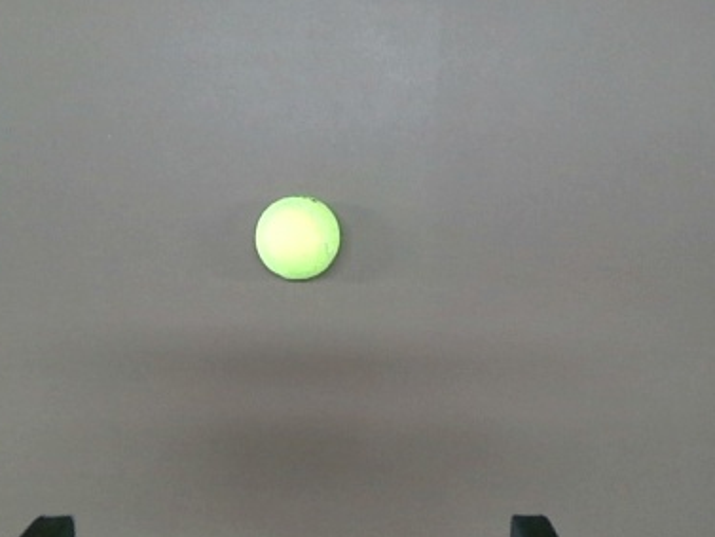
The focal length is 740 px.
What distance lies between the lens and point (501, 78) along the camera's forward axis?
0.571 m

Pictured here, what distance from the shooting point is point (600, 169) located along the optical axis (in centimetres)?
58.3

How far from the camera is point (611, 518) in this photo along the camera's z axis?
62.5 cm

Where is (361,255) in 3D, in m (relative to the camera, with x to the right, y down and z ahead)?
(0.003, -0.011, 0.587)

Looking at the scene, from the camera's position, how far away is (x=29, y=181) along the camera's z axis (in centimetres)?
56.9

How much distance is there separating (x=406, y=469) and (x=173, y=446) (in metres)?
0.193

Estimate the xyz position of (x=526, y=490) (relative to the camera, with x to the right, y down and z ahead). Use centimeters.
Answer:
(14.0, 18.5, 61.9)

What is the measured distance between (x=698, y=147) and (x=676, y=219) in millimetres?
59

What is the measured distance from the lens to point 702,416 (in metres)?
0.615

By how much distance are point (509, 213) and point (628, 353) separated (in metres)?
0.154

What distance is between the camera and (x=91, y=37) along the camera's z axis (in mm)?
555

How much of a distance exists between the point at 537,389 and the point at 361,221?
0.661 feet

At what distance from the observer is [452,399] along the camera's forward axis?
1.997ft

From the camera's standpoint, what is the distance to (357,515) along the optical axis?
61.8 cm
